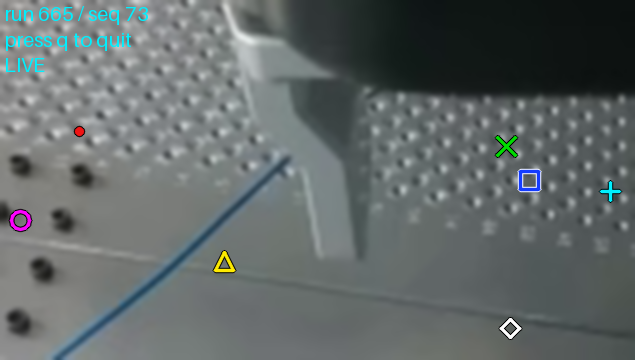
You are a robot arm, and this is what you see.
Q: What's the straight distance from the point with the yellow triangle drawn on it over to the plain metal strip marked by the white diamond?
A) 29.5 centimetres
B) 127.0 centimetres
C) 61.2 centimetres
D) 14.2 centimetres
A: D) 14.2 centimetres
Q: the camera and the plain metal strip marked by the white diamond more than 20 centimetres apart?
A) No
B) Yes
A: B) Yes
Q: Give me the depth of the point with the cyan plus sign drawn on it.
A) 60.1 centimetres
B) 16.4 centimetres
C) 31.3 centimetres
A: A) 60.1 centimetres
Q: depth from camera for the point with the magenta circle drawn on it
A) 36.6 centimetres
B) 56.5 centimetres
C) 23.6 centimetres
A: B) 56.5 centimetres
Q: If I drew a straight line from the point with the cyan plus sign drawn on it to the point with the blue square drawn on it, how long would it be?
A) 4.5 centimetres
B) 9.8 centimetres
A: A) 4.5 centimetres
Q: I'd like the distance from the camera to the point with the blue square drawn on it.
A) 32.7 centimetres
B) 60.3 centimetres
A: B) 60.3 centimetres
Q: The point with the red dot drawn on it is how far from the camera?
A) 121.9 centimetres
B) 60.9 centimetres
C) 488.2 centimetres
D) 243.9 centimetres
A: B) 60.9 centimetres
